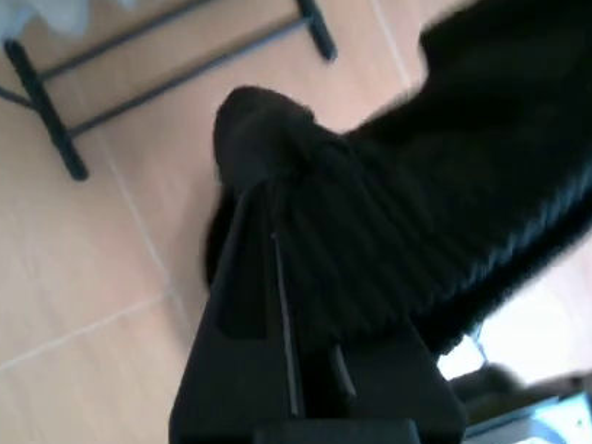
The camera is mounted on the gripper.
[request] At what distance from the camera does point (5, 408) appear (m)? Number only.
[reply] 1.24
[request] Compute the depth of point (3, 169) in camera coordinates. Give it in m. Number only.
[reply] 1.21
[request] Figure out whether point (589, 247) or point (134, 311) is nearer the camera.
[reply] point (134, 311)
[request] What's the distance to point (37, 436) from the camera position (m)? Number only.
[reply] 1.26
